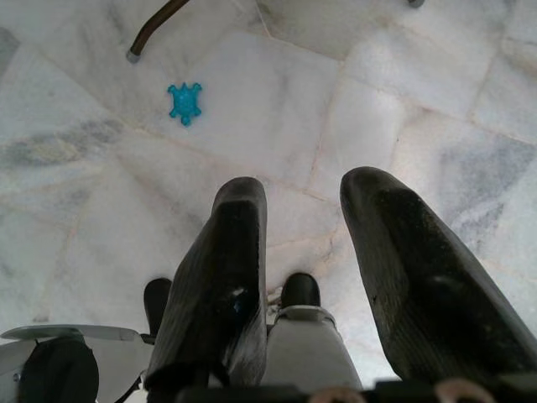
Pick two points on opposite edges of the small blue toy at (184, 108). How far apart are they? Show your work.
Real size ≈ 9.2 cm
Opposite edges: (184, 83), (184, 126)
Size in pixels = 126 - 83 = 43 px
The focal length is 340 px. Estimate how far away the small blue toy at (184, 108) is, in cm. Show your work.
Depth = focal length × real size / size in pixels = 340 × 9.2 / 43 = 72.7 cm
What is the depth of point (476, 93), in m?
0.68
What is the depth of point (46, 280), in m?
0.68
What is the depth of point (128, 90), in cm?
72.5
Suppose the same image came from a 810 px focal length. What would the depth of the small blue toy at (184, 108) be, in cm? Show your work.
Depth = focal length × real size / size in pixels = 810 × 9.2 / 43 = 173.3 cm
